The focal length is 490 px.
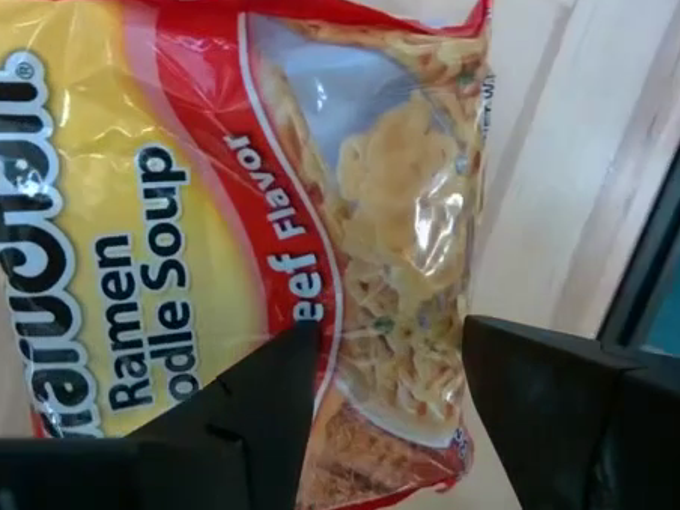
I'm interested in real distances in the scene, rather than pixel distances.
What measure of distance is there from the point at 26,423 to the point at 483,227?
129 mm

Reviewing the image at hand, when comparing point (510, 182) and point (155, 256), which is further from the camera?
point (510, 182)

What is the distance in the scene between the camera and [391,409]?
106mm

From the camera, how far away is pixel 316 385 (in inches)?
4.07

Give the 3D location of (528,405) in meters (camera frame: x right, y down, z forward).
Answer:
(0.028, 0.023, 0.073)

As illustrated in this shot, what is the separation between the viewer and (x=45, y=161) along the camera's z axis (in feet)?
0.26

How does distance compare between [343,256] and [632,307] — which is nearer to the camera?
[343,256]

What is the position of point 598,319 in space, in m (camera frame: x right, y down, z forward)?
(0.085, 0.021, 0.160)

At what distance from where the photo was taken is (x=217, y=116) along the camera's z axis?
8.7 centimetres

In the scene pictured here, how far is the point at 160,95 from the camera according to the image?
8.4 cm

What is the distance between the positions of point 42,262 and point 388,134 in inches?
2.59

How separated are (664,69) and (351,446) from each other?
0.13m

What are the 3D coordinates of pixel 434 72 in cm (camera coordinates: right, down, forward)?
(1.8, -3.5, 9.3)

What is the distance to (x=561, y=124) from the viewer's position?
130 millimetres

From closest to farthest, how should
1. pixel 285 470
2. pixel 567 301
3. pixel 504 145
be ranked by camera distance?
pixel 285 470
pixel 504 145
pixel 567 301

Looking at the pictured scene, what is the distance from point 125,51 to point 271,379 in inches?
2.34

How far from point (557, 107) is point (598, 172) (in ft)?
0.08

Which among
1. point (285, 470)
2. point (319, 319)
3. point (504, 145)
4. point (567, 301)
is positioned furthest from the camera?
point (567, 301)

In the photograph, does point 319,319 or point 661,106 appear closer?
point 319,319

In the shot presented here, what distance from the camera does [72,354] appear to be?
0.285 feet

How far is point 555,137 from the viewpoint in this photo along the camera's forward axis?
0.13 metres

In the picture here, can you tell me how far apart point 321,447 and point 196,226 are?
5.5 centimetres

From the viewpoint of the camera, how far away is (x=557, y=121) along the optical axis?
129mm
